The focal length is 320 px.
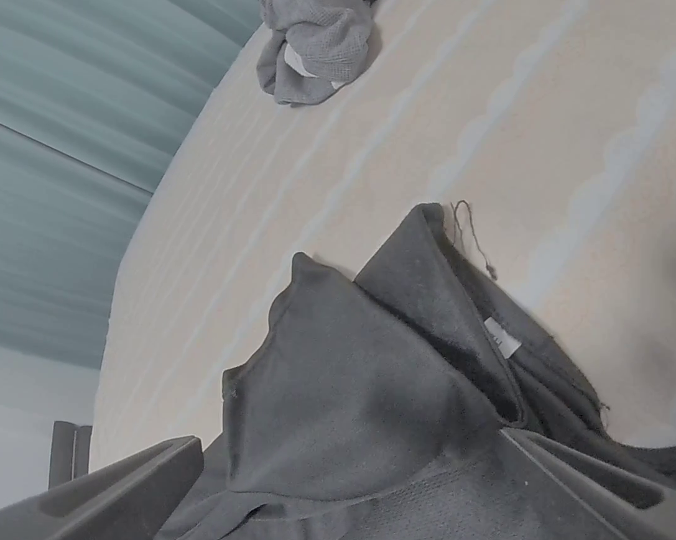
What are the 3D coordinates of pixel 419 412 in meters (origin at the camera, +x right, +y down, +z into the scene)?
(0.032, 0.056, 0.118)

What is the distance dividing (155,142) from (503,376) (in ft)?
5.463

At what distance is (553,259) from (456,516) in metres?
0.107

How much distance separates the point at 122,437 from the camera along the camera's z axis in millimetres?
512

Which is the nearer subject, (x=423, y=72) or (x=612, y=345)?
(x=612, y=345)

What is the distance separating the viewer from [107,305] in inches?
71.82

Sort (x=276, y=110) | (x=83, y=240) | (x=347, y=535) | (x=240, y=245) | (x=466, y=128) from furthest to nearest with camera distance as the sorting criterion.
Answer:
(x=83, y=240), (x=276, y=110), (x=240, y=245), (x=466, y=128), (x=347, y=535)

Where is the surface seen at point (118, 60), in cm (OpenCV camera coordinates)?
(-93.2, -89.4, 106.1)

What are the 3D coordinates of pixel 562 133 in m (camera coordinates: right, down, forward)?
(0.106, -0.066, 0.127)

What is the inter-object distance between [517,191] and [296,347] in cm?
15.3

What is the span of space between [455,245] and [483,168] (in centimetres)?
4.4

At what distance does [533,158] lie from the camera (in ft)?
0.444

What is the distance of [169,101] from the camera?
4.094 ft

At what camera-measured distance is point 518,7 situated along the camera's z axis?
16.5 centimetres

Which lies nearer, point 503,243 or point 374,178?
point 503,243

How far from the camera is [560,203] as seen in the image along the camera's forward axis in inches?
4.75

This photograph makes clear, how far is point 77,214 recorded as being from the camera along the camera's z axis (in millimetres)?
1404

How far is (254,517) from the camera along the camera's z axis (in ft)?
0.570

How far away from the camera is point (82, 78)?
41.03 inches

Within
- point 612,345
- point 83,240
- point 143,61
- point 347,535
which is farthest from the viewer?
point 83,240

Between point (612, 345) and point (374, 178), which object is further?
point (374, 178)

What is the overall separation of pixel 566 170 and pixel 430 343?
99mm

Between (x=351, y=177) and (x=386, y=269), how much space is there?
0.104 metres
